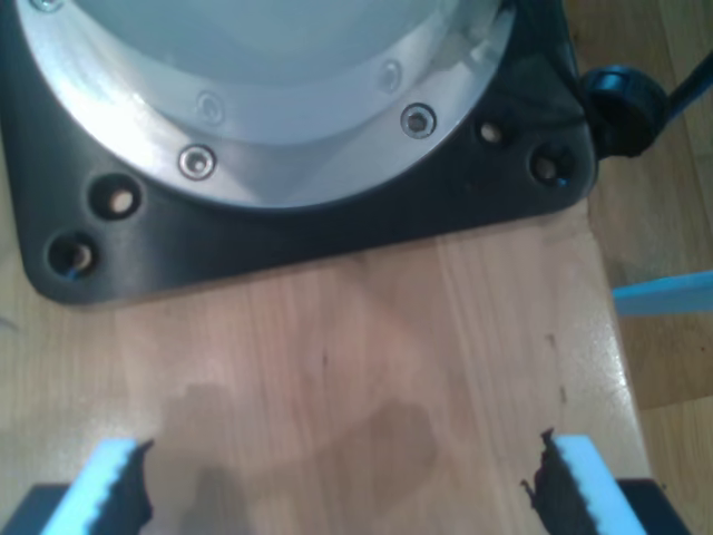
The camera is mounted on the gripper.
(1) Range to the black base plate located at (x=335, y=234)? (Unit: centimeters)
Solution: 15.9 centimeters
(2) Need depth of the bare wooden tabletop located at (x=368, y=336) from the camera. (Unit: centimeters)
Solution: 17.4 centimeters
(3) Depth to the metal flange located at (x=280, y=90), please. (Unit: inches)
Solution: 4.0 inches
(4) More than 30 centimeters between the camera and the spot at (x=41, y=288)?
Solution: no
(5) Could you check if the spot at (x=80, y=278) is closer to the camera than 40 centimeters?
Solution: yes
